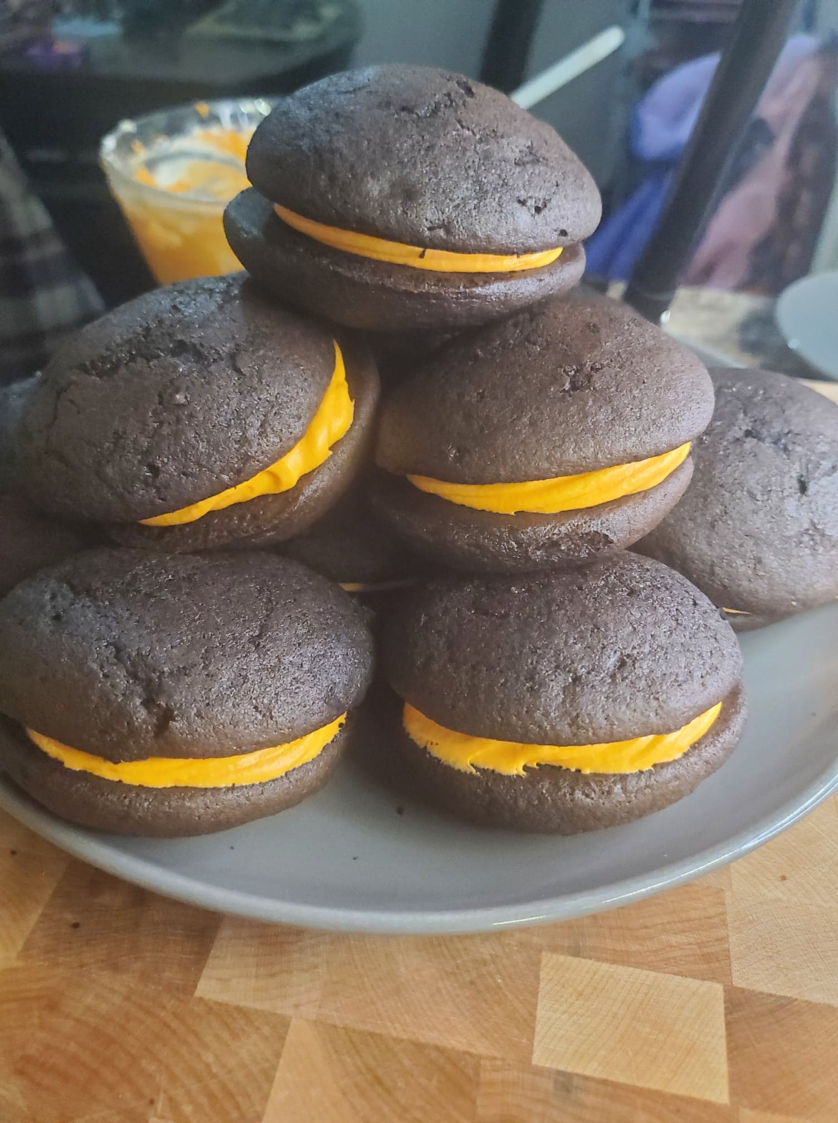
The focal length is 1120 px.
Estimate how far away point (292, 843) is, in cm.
25.2
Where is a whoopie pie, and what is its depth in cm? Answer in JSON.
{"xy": [410, 203], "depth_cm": 24.7}
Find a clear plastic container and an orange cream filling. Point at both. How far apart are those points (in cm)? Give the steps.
Clear plastic container: at (183, 181), depth ≈ 44.1 cm
Orange cream filling: at (553, 753), depth ≈ 25.3 cm
Gap across the image ≈ 22.9 cm
Depth gap = 44.1 - 25.3 = 18.8 cm
Straight-line distance = √(gap across the image² + depth gap²) = √(22.9² + 18.8²) = 29.6 cm
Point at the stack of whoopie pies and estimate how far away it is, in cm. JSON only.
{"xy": [399, 499], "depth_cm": 28.0}
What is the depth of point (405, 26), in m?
0.530
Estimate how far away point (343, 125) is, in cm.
25.6
